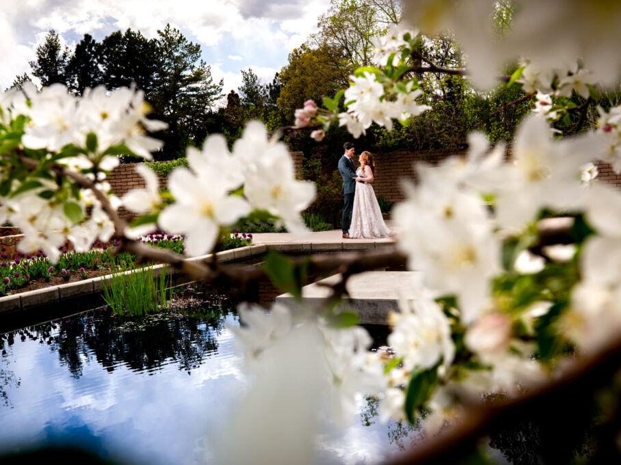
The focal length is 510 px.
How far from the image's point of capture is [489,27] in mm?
323

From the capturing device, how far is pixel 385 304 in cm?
402

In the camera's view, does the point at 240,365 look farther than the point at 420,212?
Yes

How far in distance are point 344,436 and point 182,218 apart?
245 cm

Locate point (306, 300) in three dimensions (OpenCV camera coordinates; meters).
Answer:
(-0.03, 0.53, 3.98)

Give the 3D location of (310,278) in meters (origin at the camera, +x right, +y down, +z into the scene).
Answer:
(0.00, 0.65, 7.14)

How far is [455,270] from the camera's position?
1.34 feet

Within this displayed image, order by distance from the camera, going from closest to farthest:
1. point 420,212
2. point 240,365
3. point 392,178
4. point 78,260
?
point 420,212
point 240,365
point 78,260
point 392,178

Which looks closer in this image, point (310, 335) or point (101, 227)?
point (310, 335)

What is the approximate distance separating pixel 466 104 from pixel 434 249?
12479 millimetres

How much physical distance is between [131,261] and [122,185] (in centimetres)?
851

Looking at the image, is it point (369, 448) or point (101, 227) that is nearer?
point (101, 227)

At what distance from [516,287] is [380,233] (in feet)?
32.8

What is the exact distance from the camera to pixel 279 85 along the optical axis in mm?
27065

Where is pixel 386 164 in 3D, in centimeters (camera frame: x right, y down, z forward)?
(224, -200, 1507)

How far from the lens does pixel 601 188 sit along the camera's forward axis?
37cm

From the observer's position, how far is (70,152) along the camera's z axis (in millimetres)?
786

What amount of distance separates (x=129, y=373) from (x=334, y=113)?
2.90 metres

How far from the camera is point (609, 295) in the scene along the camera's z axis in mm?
379

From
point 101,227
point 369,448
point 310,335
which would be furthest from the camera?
point 369,448

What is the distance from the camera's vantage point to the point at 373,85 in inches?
61.2

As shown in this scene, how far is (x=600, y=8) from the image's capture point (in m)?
0.28

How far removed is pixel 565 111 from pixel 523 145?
4.72 ft
